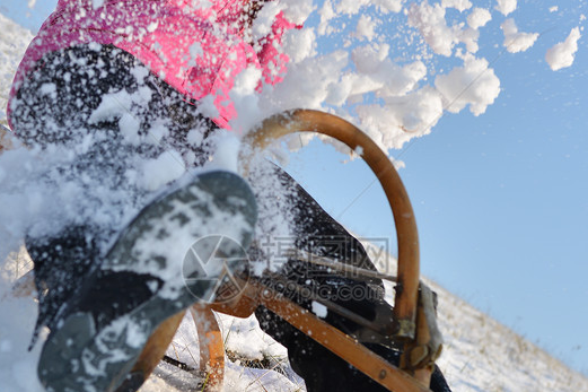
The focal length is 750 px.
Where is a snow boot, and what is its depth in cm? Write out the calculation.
Location: (147, 284)
Endpoints: (47, 390), (242, 180)
Apparent size = sqrt((242 - 47)^2 + (390 - 180)^2) = 287 px
Real size: about 27.6 cm
Depth = focal length * real size / apparent size = 750 * 27.6 / 287 = 72.1 cm
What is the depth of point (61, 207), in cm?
83.9
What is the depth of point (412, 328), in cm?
87.9
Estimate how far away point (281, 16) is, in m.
1.411
